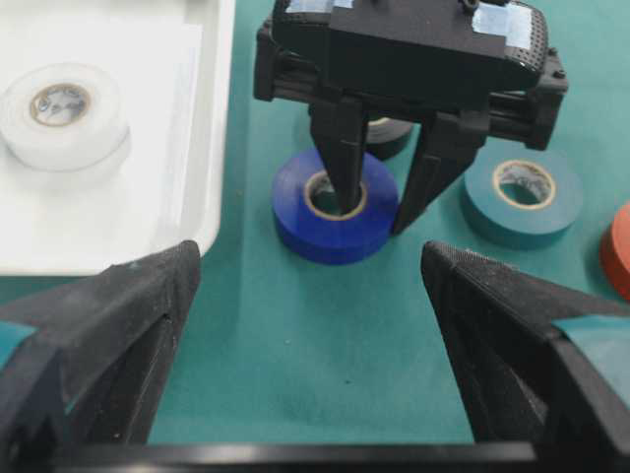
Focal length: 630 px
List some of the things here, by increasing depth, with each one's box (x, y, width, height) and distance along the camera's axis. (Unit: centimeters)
- blue tape roll: [273, 149, 125, 116], 34.5 cm
- blue tape roll: [464, 141, 120, 108], 37.1 cm
- black tape roll: [366, 117, 47, 44], 38.9 cm
- white tape roll: [0, 63, 128, 108], 39.2 cm
- white tray: [0, 0, 235, 276], 44.6 cm

